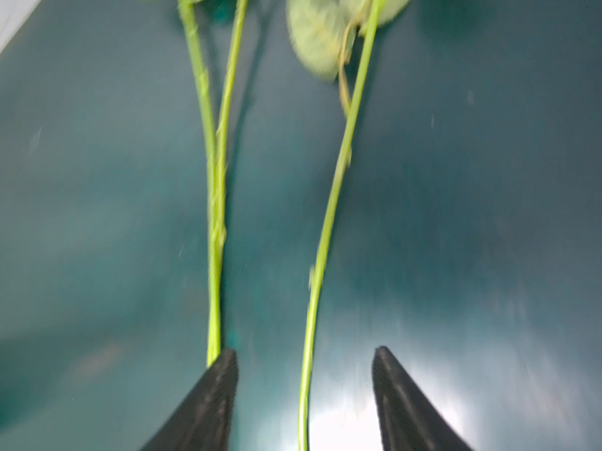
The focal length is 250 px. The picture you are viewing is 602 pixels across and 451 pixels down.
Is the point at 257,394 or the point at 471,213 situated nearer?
the point at 471,213

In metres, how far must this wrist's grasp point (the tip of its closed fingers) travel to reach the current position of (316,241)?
0.076

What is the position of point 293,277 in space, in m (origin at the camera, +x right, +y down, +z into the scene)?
(-0.005, 0.031, 0.164)

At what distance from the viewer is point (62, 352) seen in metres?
0.243

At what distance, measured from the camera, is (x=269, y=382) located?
16.8 cm

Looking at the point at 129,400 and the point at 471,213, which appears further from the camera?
the point at 129,400

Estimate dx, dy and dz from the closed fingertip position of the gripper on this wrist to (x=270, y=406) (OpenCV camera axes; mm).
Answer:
(-19, 62, 72)

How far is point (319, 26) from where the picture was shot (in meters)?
0.151

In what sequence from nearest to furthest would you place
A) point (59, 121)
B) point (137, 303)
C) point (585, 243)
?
point (585, 243), point (137, 303), point (59, 121)

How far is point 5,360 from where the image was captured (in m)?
0.276

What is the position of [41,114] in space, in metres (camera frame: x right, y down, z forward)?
(-0.279, -0.111, 0.266)

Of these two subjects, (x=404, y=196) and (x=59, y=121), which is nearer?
(x=404, y=196)

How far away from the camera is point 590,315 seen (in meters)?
0.117

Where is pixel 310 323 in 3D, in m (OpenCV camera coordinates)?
(0.006, 0.056, 0.157)

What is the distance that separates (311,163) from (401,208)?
0.197 feet

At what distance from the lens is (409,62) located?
0.472ft

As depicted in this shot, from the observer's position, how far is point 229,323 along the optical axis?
0.590 feet

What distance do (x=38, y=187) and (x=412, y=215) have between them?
0.364 metres

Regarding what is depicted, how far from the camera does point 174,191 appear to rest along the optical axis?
7.90 inches

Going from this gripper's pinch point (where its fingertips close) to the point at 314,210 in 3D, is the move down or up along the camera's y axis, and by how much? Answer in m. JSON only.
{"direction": "up", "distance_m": 0.058}

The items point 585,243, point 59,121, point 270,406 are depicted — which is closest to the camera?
point 585,243

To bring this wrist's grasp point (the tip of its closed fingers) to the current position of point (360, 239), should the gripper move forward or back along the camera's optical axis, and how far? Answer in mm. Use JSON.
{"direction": "forward", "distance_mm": 55}

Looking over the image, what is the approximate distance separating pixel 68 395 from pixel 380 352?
0.307 metres

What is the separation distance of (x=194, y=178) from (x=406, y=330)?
174 mm

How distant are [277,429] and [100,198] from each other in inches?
9.18

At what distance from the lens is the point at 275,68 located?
17.1 cm

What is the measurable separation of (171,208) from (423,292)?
188 mm
